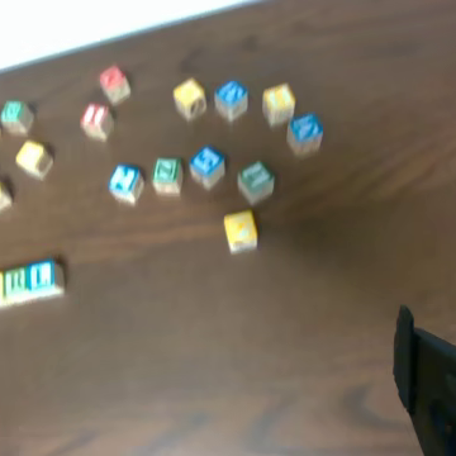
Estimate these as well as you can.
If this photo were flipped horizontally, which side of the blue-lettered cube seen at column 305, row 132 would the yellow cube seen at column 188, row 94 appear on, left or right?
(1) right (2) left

(1)

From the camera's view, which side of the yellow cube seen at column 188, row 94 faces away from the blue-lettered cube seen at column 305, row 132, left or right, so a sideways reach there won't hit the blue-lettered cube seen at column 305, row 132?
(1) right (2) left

(2)

